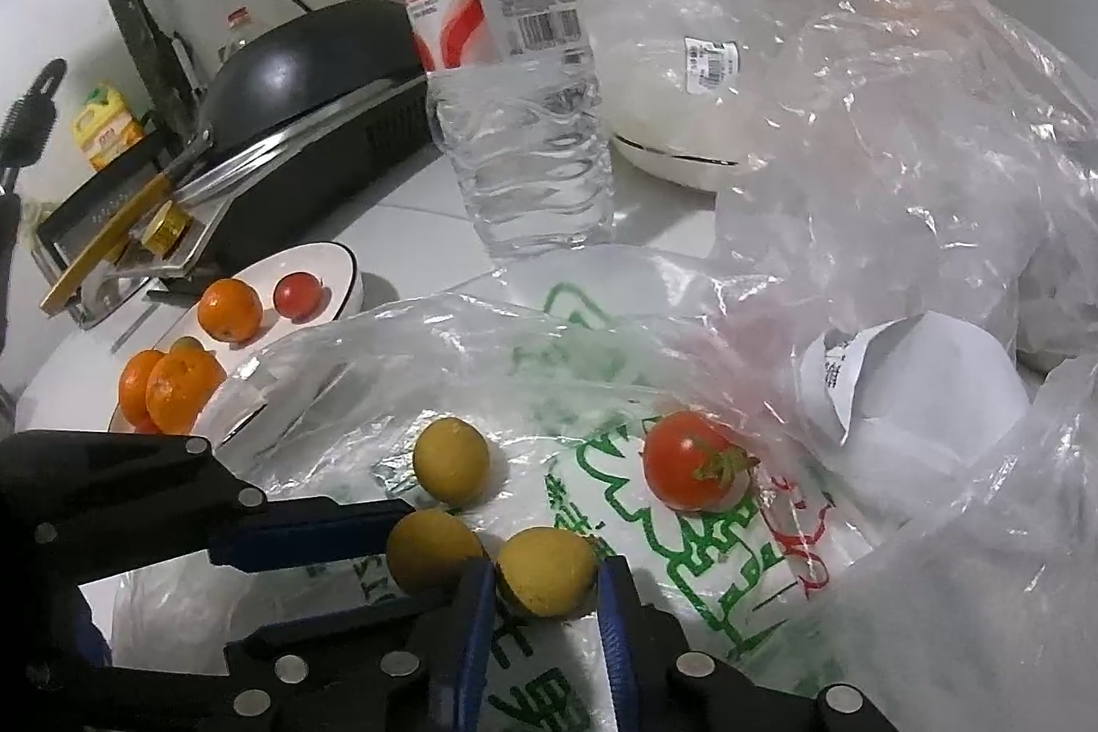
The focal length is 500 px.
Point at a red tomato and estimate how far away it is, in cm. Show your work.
Pixel: (692, 460)
Opposite edges: (649, 430), (727, 496)
Apparent size = sqrt((727 - 649)**2 + (496 - 430)**2) = 102 px
Physical size ~ 2.8 cm
Distance from the camera = focal length * physical size / apparent size = 500 * 2.8 / 102 = 13.7 cm
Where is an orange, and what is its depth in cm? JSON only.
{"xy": [231, 311], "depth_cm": 23.0}
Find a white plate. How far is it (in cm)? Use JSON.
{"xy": [334, 264], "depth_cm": 24.0}
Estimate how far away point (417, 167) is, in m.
0.386
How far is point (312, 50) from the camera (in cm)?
30.4
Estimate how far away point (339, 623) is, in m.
0.098
